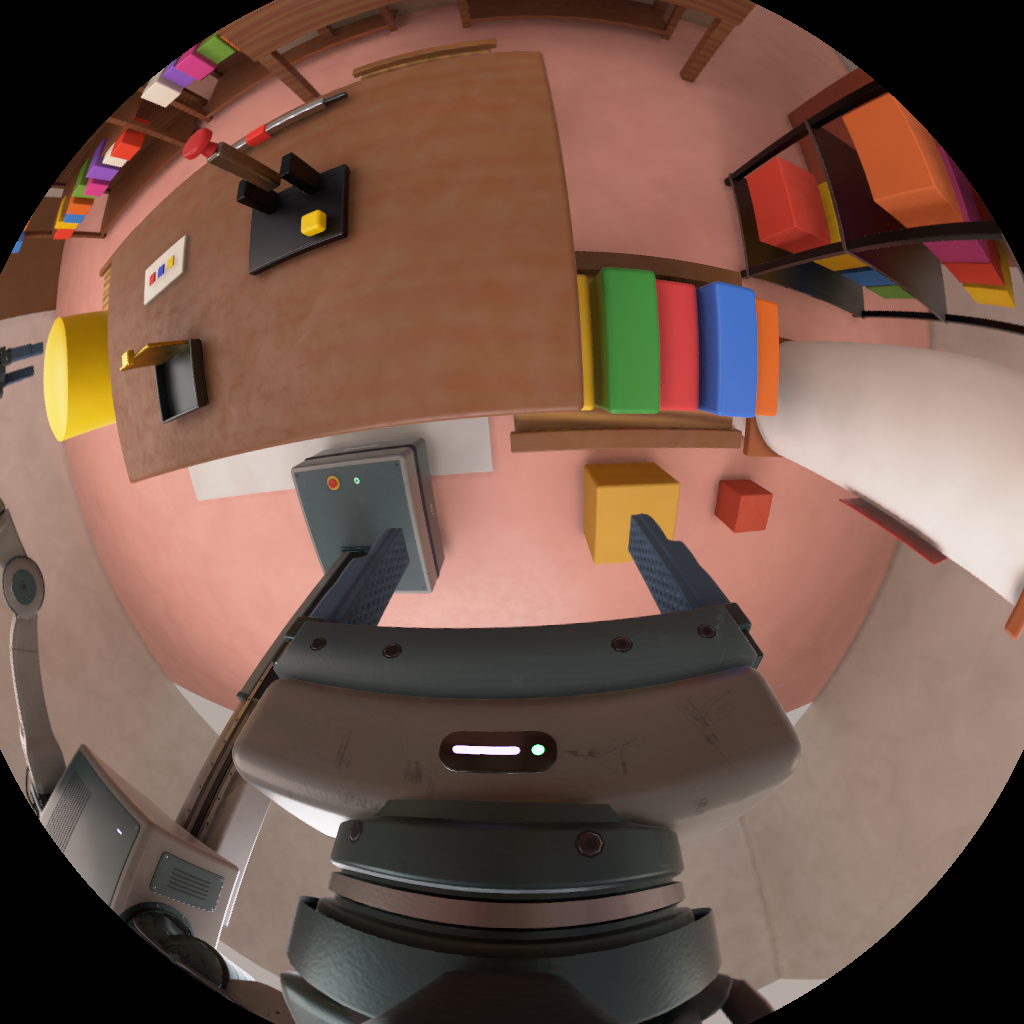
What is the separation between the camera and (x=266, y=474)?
1260mm

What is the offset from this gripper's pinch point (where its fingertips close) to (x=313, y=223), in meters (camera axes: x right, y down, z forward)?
(-0.234, -0.350, 0.083)

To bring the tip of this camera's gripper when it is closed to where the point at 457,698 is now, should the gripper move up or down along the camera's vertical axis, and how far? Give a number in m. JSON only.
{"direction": "down", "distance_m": 0.023}

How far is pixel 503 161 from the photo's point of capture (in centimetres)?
25.0

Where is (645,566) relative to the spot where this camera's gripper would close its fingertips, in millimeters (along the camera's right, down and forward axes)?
(55, 10, -26)

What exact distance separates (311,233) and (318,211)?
1.18 inches

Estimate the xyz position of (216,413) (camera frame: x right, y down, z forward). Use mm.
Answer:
(-468, -156, 379)

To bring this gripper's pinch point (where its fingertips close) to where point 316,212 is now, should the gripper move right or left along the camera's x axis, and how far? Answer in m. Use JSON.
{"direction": "left", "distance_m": 0.232}

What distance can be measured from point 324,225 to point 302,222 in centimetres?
2.9

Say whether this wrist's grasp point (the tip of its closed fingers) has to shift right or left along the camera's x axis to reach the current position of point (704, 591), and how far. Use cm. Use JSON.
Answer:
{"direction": "right", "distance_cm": 6.0}

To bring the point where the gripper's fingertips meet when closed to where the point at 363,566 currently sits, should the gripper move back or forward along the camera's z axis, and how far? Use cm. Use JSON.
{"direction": "back", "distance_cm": 3.6}

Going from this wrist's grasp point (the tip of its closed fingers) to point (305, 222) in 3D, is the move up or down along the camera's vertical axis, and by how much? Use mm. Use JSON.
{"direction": "up", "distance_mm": 356}

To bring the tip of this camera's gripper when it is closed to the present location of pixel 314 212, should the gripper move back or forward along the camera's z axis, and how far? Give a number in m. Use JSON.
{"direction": "forward", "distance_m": 0.076}

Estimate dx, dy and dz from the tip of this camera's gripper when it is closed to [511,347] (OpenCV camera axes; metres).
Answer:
(-0.003, -0.198, 0.188)

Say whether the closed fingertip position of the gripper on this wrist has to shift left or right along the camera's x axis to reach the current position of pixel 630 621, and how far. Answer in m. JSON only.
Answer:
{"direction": "right", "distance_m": 0.025}

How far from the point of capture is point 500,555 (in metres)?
1.384

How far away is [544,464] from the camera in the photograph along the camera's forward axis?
122.5cm

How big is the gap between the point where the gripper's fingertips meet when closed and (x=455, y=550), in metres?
1.250

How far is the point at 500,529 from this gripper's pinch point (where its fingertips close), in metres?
1.176
